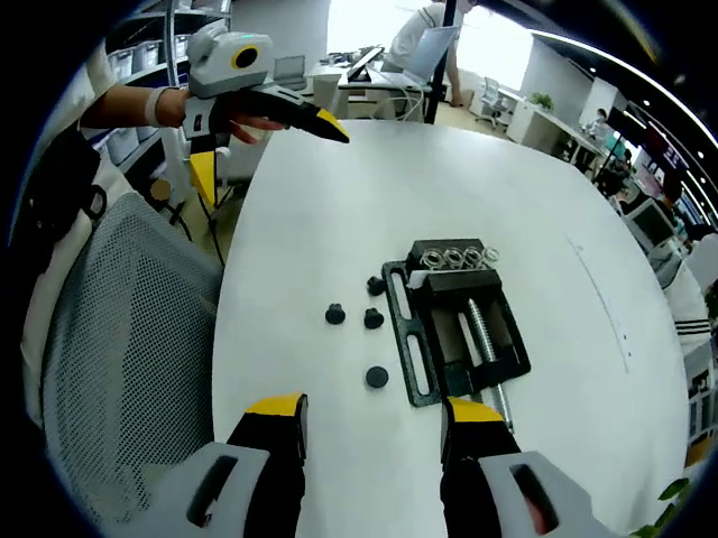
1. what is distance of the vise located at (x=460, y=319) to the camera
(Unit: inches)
Around 7.7 inches.
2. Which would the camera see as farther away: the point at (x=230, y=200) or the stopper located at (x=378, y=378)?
The point at (x=230, y=200), it's more distant.
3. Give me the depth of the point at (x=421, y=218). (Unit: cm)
I'd say 30.3 centimetres.
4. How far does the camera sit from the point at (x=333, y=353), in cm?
Close to 20.1 centimetres.
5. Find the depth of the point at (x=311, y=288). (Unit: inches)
Depth: 9.2 inches.
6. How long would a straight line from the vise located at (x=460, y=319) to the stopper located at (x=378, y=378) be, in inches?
3.4 inches
